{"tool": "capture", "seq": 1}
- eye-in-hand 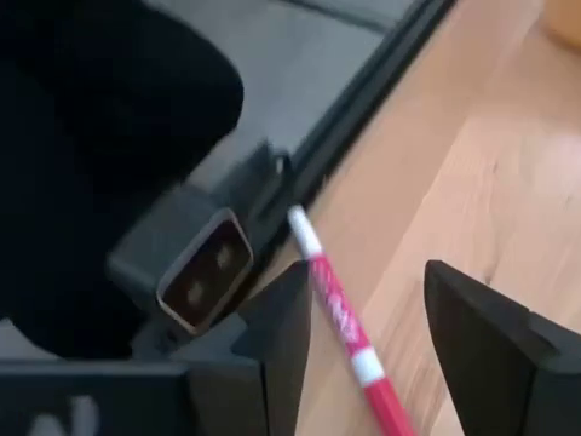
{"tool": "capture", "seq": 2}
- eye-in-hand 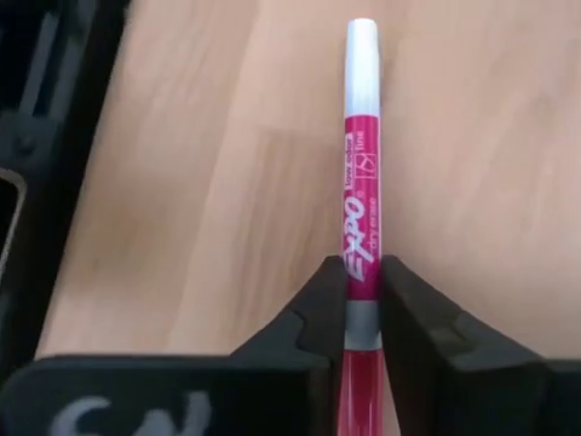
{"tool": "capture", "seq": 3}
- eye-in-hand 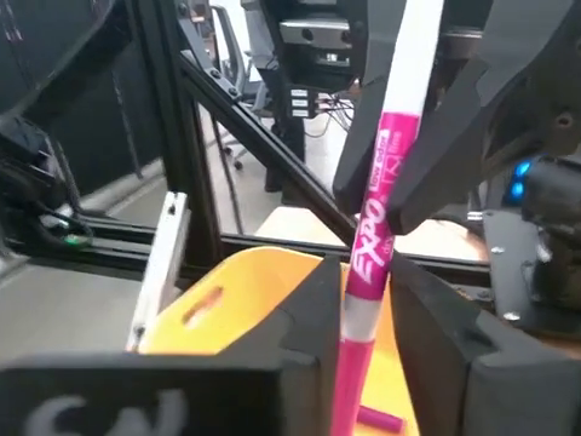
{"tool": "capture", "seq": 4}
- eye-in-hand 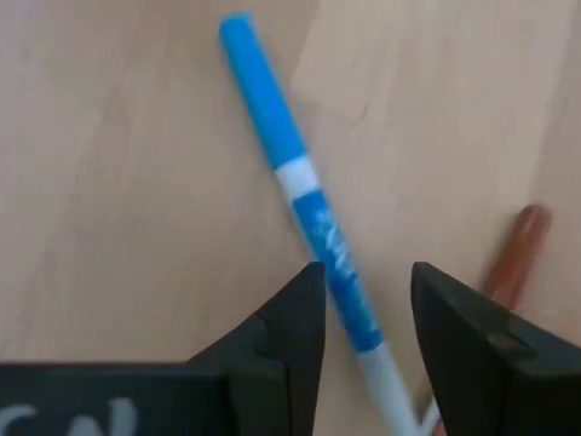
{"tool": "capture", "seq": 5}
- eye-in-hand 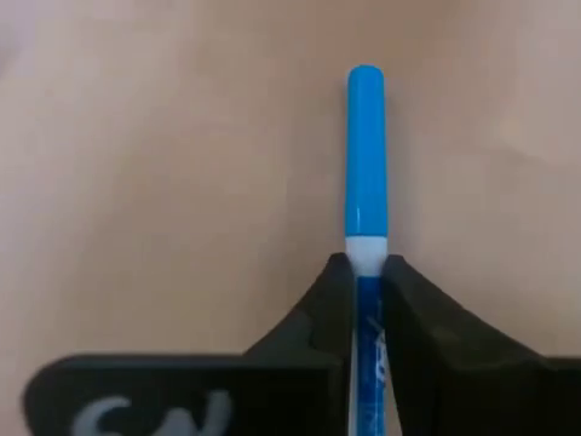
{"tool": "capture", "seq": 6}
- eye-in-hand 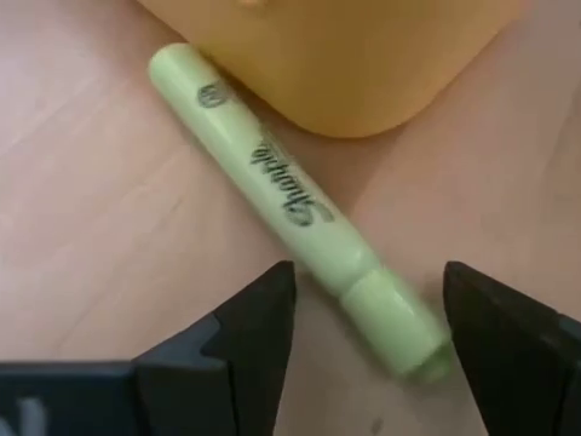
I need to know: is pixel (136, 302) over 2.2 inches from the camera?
yes
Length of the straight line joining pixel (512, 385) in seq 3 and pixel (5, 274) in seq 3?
89.7 inches
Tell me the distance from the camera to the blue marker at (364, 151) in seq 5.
It's 3.7 inches away.
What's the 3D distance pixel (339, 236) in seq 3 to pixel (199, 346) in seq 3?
The distance is about 6.0 inches.
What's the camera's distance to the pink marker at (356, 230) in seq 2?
The pink marker at (356, 230) in seq 2 sits about 4.1 inches away.
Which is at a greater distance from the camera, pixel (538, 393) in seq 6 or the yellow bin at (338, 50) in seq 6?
The yellow bin at (338, 50) in seq 6 is further.
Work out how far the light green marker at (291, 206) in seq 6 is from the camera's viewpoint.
The depth is 4.1 inches.
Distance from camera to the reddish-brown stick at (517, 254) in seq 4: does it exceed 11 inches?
no
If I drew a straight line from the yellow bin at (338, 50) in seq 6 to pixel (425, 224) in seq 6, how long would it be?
My estimate is 2.2 inches.
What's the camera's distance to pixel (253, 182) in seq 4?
About 4.9 inches.
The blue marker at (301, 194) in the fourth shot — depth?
Close to 4.6 inches.
